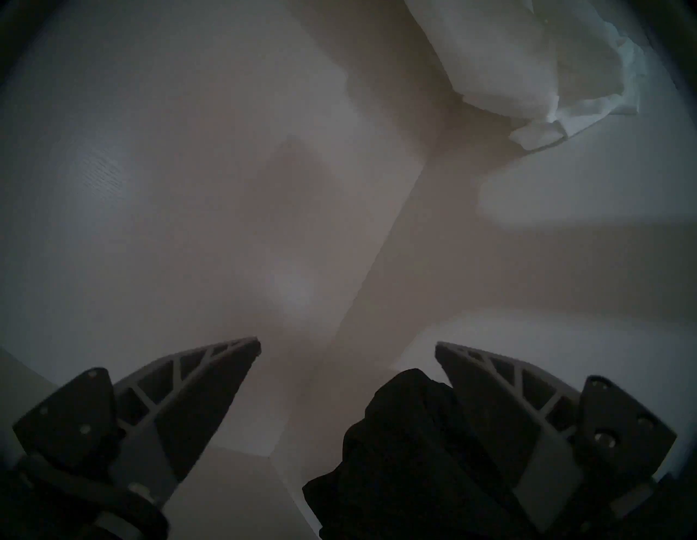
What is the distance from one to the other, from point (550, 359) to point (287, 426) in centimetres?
40.7

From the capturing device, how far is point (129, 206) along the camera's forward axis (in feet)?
0.959

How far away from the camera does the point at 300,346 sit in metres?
0.444

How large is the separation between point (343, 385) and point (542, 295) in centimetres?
30.0

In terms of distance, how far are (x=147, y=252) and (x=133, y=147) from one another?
5.28 inches

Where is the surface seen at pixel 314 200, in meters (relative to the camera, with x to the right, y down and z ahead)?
(-0.053, -0.115, 0.439)

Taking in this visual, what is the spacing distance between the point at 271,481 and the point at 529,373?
0.442 m

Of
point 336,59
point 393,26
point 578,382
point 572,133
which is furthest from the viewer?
point 393,26

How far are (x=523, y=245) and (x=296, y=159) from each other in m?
0.351

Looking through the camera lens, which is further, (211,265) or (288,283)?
(288,283)

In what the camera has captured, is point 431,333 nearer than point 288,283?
Yes

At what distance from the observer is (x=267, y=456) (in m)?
0.416

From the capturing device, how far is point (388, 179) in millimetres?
527

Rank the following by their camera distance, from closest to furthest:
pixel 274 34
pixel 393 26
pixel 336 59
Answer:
1. pixel 274 34
2. pixel 336 59
3. pixel 393 26

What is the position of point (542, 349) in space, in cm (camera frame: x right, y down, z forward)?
(19.7, 8.1, 24.2)

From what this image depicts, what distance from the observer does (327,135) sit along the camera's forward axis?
1.453 feet

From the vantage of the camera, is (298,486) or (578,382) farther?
(298,486)

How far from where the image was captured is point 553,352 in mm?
233

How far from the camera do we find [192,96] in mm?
320

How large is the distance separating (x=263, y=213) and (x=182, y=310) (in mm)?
178

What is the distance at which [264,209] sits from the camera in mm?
392

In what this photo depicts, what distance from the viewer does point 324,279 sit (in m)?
0.461

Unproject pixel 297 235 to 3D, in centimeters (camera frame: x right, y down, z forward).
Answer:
(-7.9, -5.4, 42.7)
